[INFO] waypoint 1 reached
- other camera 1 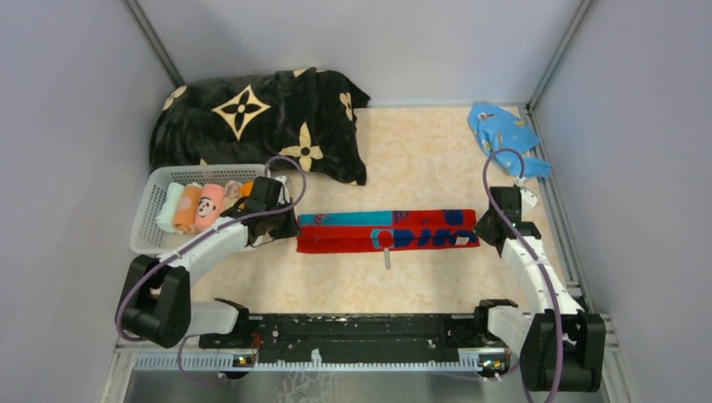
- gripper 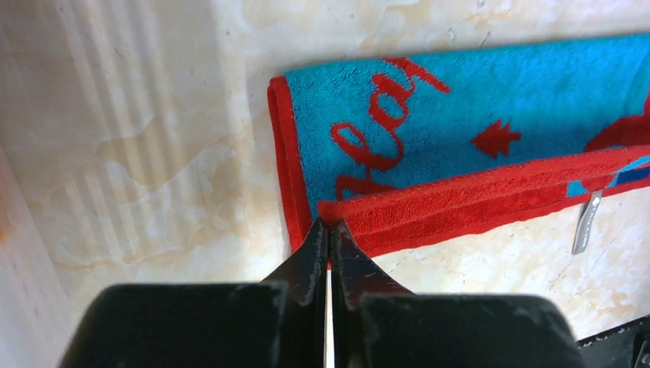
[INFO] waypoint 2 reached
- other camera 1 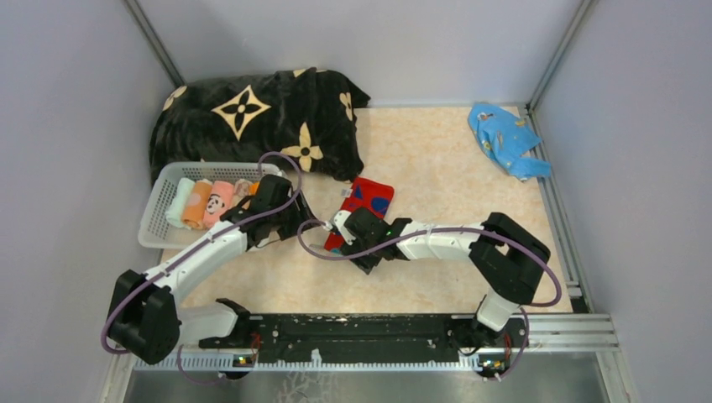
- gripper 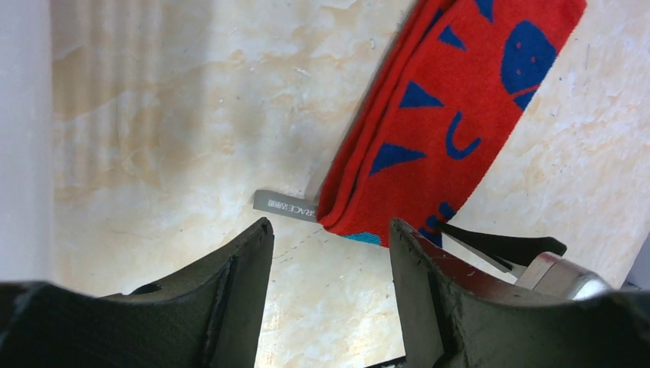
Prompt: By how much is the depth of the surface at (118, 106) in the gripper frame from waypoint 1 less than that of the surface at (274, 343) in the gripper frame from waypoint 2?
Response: 12.4 centimeters.

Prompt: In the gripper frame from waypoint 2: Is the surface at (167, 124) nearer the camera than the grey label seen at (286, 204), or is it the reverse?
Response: The surface at (167, 124).

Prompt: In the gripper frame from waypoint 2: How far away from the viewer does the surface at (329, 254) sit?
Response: 25.9 centimeters.

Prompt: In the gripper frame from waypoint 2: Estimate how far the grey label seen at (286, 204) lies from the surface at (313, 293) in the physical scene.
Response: 8.5 centimeters.

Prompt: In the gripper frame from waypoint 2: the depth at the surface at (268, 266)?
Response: 13.8 centimeters.

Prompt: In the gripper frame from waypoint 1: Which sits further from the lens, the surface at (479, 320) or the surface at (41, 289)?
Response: The surface at (41, 289).

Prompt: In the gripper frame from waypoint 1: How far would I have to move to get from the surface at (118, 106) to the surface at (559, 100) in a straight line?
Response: 24.8 centimeters.

